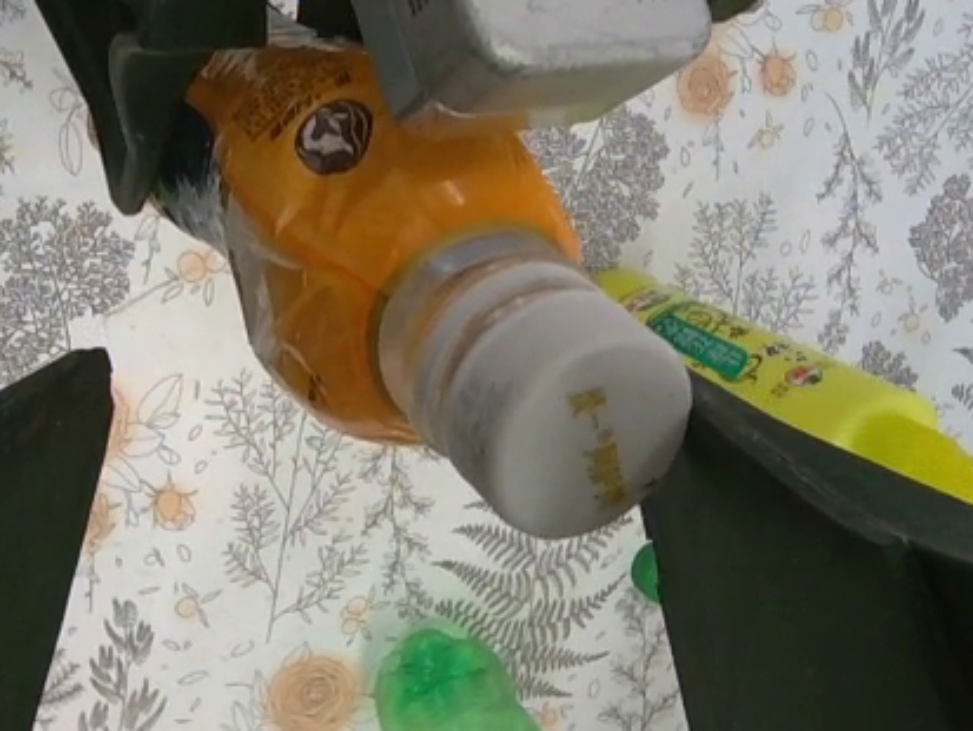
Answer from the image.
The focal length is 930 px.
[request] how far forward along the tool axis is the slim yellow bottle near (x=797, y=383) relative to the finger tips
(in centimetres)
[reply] 7.4 centimetres
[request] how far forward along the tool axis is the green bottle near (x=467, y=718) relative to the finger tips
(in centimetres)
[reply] 1.4 centimetres
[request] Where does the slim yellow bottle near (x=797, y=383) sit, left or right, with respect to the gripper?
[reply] right
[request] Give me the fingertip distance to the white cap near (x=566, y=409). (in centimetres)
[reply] 4.8 centimetres
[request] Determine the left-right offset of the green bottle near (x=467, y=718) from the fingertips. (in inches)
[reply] 1.6 inches right
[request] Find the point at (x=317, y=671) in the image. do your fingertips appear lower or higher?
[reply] higher
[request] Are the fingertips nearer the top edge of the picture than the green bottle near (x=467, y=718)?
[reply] yes
